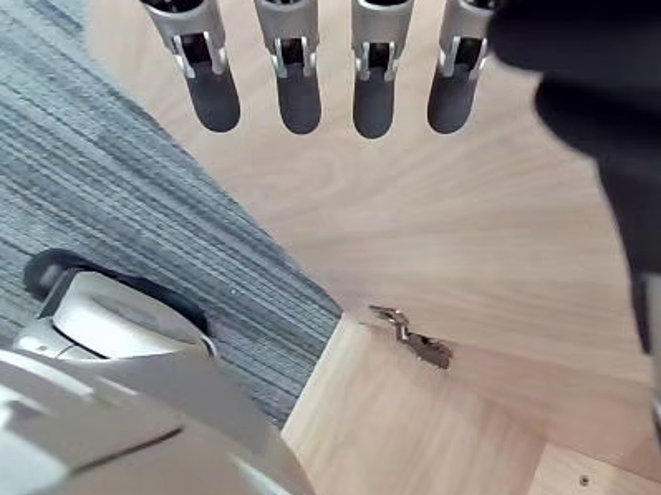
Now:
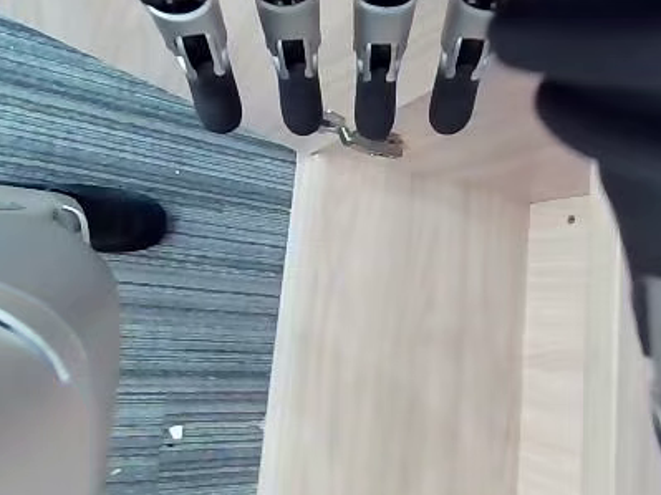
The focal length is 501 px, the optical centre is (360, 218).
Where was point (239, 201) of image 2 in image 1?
[275, 337]
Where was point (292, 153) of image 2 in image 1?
[339, 309]
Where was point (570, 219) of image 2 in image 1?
[583, 479]
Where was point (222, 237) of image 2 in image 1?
[245, 367]
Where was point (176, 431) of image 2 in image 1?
out of view
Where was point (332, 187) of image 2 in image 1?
[366, 362]
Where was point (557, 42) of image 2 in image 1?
on the gripper
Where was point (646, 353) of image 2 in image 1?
on the gripper
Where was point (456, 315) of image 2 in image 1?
out of view
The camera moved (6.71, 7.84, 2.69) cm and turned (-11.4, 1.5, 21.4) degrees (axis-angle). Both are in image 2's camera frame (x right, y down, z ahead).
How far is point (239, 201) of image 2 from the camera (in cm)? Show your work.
In image 1: (275, 337)
Lens distortion: small
Corrected for the turn = (275, 337) rotated by (11.4, -1.5, -21.4) degrees = (295, 262)
Disparity in y = 262 - 201 = 61 px
Pixels from centre = 262 - 218 = 44 px
Depth = (focal length × move down - pixels from centre × move ahead) / disparity = (501 × 7.84 - 44 × 2.69) / 61 = (3927.84 - 118.36) / 61 = 3809.48 / 61 = 62.5 cm
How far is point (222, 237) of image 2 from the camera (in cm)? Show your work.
In image 1: (245, 367)
Lens distortion: small
Corrected for the turn = (245, 367) rotated by (11.4, -1.5, -21.4) degrees = (279, 298)
Disparity in y = 298 - 237 = 61 px
Pixels from centre = 298 - 218 = 80 px
Depth = (focal length × move down - pixels from centre × move ahead) / disparity = (501 × 7.84 - 80 × 2.69) / 61 = (3927.84 - 215.2) / 61 = 3712.64 / 61 = 60.9 cm
